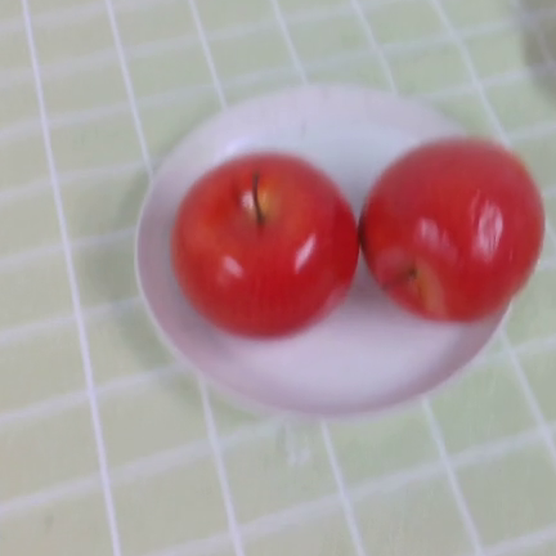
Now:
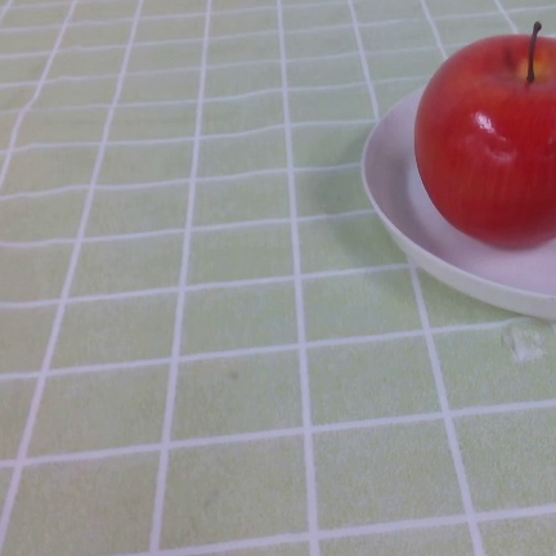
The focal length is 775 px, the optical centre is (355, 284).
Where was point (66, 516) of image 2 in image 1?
out of view
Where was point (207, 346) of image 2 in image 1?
[18, 489]
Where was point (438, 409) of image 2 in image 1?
[228, 530]
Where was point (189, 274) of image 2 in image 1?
out of view
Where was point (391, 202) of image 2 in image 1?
[169, 297]
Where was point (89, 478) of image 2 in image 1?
out of view
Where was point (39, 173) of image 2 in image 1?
out of view
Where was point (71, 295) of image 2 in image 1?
out of view
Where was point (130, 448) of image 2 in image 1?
out of view
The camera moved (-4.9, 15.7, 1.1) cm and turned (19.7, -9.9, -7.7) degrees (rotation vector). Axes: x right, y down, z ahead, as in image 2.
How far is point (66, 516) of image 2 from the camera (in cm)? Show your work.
Match in image 1: out of view, so can't triangulate
Estimated depth: about 24.4 cm
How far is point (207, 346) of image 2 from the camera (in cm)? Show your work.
Match in image 1: (18, 489)
Lens distortion: small
Without the rotation = (18, 489) rotated by (-19.7, 9.9, 7.7) degrees = (85, 744)
Parallax in y = 744 - 346 = 398 px
Pixels from centre = 744 - 284 = 460 px
Depth = (focal length * move down - pixels from centre * move ahead) / parallax = (775 * 15.7 - 460 * 1.1) / 398 = (12167.5 - 506) / 398 = 11661.5 / 398 = 29.3 cm
